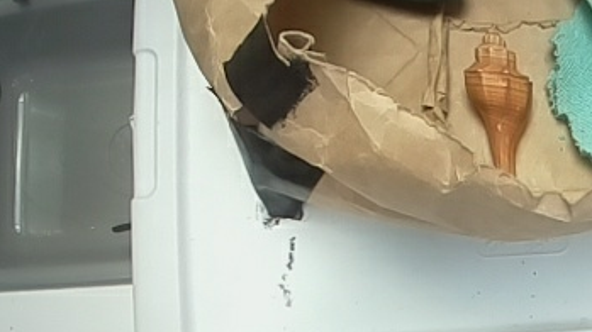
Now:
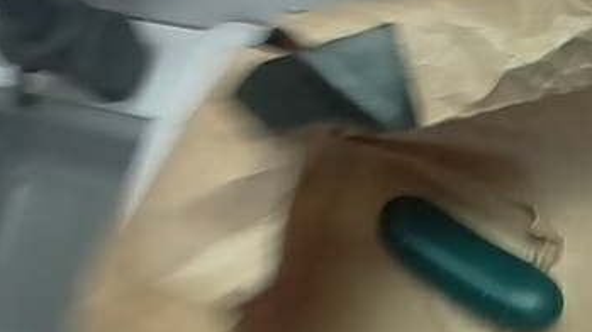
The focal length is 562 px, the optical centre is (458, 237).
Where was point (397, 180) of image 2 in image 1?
out of view
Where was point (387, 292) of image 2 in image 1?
[351, 16]
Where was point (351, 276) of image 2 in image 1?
[321, 15]
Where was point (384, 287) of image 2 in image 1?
[347, 14]
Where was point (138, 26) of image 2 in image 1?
out of view
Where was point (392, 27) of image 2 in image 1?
out of view
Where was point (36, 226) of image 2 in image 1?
[45, 116]
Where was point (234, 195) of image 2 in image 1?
out of view
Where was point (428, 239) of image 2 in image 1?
out of view
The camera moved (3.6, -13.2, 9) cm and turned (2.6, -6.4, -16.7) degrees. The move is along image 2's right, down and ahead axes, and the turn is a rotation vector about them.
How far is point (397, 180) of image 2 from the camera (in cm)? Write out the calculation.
Same point in image 1: out of view, so can't triangulate
Depth by eye ≈ 21.9 cm
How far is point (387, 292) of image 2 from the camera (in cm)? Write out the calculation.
Same point in image 1: (351, 16)
Lens distortion: small
Without the rotation = (351, 16) rotated by (-2.6, 6.4, 16.7) degrees = (478, 35)
Shift in y = 35 - 292 = -257 px
Pixels from centre = 35 - 237 = -202 px
Depth = (focal length · move down - pixels from centre · move ahead) / shift = (562 · (-13.2) - (-202) · 9) / (-257) = (-7418.4 - (-1818)) / (-257) = -5600.4 / (-257) = 21.8 cm
